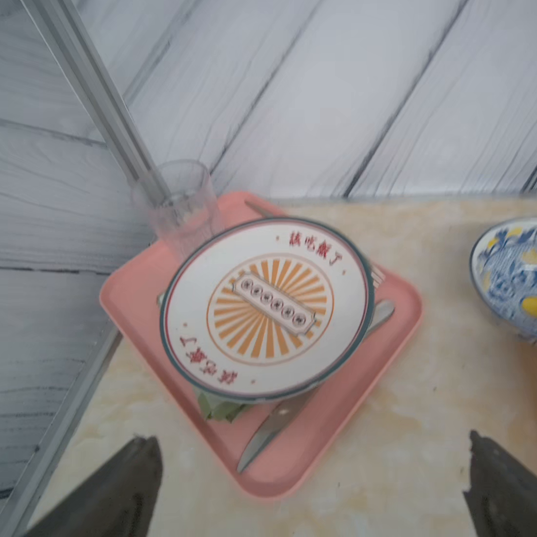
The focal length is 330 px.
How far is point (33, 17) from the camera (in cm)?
30.8
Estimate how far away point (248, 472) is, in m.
0.236
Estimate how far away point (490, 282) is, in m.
0.283
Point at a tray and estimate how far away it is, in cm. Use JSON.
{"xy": [129, 301], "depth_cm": 35.5}
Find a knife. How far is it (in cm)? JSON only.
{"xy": [269, 435], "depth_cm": 24.6}
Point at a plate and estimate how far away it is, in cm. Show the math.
Location: (266, 306)
Endpoints: (192, 384), (341, 235)
Span in the image = √((341 - 192)² + (384 - 235)²) = 211 px
Actual span ≈ 18.3 cm
Depth = focal length × actual span / span in the image = 330 × 18.3 / 211 = 28.6 cm
